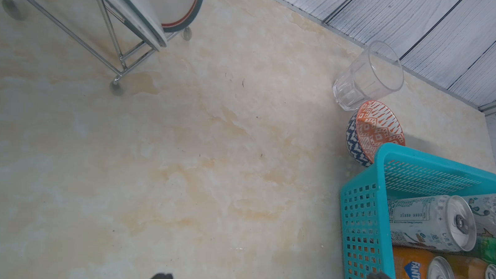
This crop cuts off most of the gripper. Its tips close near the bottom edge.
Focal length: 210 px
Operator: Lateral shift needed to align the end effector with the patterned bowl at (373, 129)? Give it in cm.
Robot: 19.8cm right
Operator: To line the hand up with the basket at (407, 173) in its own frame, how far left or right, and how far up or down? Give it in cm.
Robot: 22.8cm right, 8.1cm down
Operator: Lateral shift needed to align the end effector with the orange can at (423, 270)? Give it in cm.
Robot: 19.8cm right
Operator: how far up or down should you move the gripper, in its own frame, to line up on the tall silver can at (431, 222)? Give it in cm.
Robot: 9.9cm down
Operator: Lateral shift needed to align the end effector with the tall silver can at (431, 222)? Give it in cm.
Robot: 21.4cm right
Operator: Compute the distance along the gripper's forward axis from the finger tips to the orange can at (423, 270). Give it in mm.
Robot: about 110mm
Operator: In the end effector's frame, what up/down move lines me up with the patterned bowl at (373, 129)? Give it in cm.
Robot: 3.7cm down
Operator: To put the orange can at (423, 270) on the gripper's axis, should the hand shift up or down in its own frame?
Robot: down
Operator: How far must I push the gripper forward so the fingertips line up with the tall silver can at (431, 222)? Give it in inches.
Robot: about 5.5in
